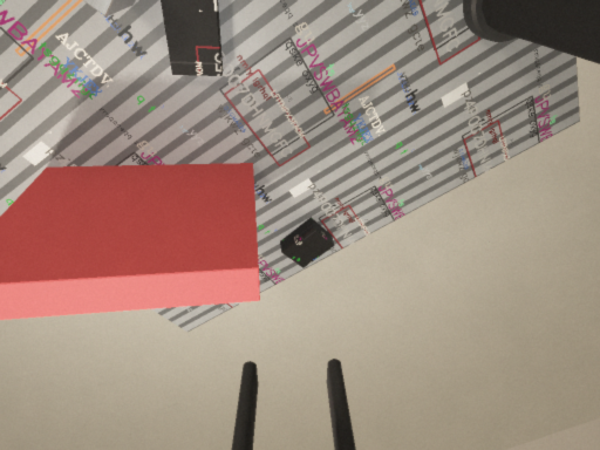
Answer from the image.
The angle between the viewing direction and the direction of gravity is 39 deg.
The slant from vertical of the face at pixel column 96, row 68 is 90 deg.
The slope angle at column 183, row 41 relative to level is 0 deg.
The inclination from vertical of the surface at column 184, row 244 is 0 deg.
